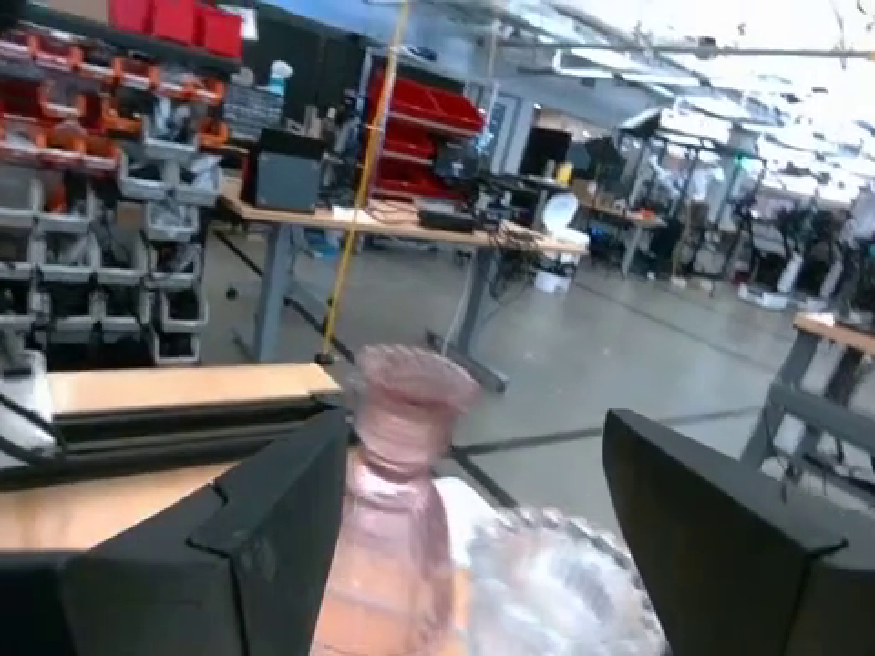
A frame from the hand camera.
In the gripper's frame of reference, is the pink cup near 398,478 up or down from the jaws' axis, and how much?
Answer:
down by 6 centimeters
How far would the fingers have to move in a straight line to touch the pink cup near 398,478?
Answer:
9 centimeters
